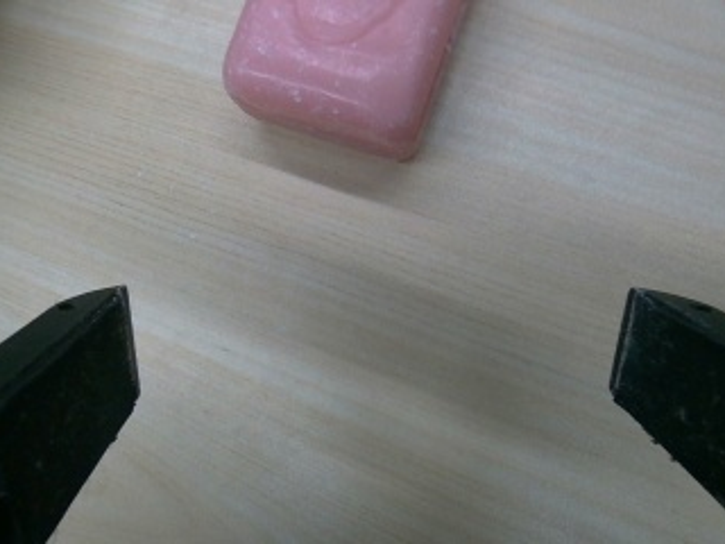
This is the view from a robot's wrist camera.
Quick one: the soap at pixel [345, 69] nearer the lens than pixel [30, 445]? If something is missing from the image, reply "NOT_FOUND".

no

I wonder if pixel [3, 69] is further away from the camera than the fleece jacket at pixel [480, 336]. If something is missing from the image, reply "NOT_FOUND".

NOT_FOUND

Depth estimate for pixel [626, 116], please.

~5 inches

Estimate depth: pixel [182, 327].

~6 inches

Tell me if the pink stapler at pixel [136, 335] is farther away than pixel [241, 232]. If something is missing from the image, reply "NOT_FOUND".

NOT_FOUND

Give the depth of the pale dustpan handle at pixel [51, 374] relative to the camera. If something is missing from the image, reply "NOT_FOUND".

NOT_FOUND

